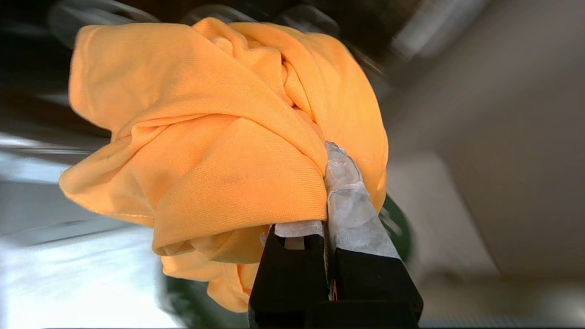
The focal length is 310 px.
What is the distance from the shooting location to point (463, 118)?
543 millimetres

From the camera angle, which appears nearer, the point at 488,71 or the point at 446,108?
the point at 488,71

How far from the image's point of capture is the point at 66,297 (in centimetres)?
58.3

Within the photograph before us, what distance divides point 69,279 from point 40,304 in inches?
2.22

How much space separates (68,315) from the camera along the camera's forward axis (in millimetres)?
573

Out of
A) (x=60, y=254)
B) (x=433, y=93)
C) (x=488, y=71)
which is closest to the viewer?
(x=488, y=71)

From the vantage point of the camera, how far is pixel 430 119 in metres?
0.569

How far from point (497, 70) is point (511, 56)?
27 millimetres

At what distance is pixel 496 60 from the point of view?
43.2cm

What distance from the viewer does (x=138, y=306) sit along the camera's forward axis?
2.013 ft

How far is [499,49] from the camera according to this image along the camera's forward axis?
0.418 meters

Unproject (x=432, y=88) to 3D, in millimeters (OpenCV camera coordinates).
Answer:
(238, -130, 527)

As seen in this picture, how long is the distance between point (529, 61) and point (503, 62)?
30 mm

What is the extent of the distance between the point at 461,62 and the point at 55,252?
81.1 cm

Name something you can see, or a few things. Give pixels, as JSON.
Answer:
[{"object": "orange garment", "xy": [223, 136]}]

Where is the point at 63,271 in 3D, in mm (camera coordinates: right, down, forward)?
(-449, 210, 598)

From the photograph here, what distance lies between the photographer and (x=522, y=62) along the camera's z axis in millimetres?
419
